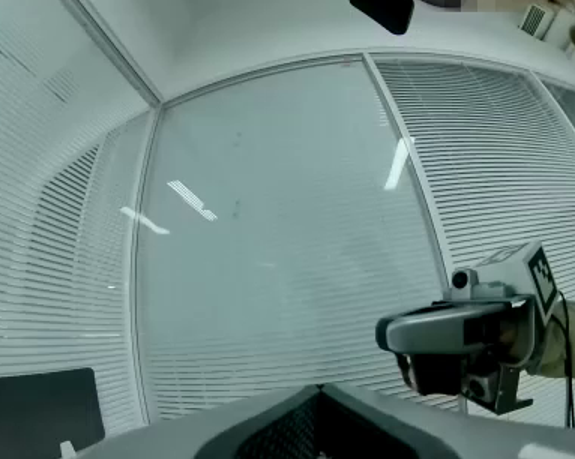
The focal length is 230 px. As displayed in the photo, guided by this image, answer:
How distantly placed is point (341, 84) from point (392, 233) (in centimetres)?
78.4

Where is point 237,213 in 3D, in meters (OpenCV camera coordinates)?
(-0.182, -0.060, 0.856)

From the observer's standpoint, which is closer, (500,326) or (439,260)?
(500,326)

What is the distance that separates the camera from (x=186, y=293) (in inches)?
31.03

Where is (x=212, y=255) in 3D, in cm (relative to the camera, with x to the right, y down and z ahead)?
(-27.3, 8.9, 81.7)

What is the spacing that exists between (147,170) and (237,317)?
0.844 metres

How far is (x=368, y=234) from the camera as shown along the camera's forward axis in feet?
2.362

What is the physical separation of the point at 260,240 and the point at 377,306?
450 millimetres

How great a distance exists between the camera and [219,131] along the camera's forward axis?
41.33 inches

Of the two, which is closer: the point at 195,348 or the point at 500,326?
the point at 500,326

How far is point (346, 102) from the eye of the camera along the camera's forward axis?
966 millimetres

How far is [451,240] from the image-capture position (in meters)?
0.638

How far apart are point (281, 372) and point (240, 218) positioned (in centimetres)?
55.3

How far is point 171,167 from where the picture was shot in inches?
40.83

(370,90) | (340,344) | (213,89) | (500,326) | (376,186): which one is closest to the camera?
(500,326)

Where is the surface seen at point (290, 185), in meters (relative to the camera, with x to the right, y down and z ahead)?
(0.009, -0.164, 0.852)

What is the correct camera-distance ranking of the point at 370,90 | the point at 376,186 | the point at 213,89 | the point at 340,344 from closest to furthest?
the point at 340,344
the point at 376,186
the point at 370,90
the point at 213,89

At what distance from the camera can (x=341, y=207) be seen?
776mm

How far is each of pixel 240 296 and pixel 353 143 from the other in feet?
2.335

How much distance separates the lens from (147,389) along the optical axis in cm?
68.9

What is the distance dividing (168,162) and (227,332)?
82.5cm

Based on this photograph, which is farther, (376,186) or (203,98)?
(203,98)

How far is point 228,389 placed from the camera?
0.631m
